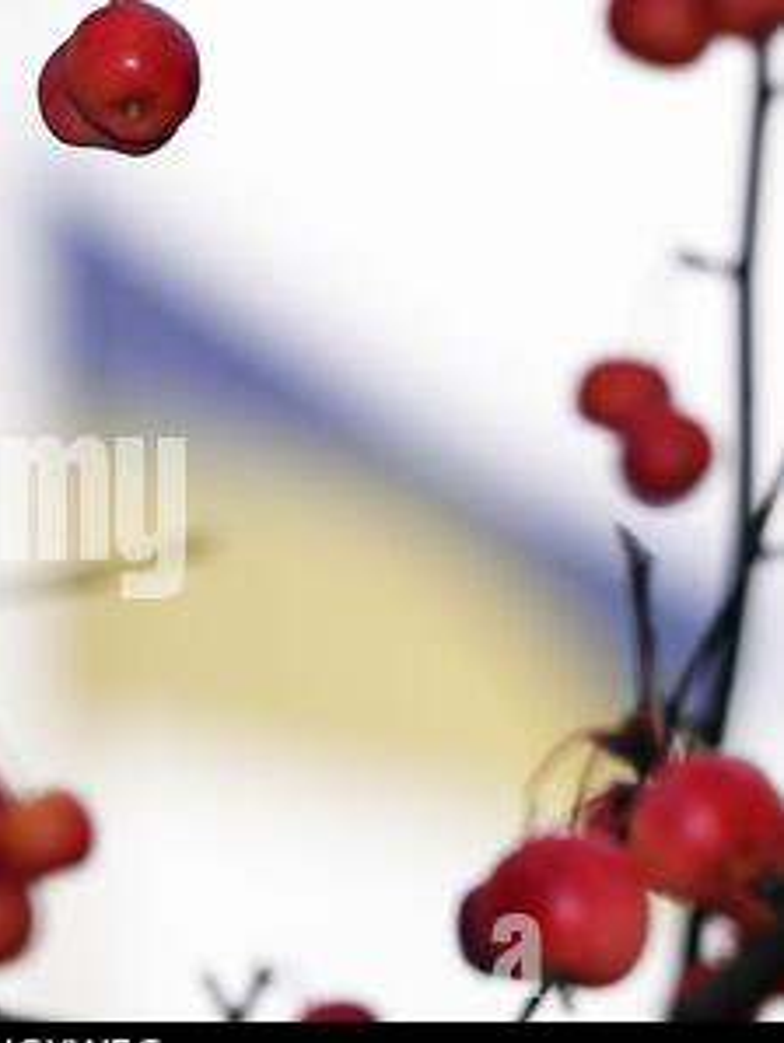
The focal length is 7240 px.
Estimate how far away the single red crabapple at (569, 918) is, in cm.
92.3
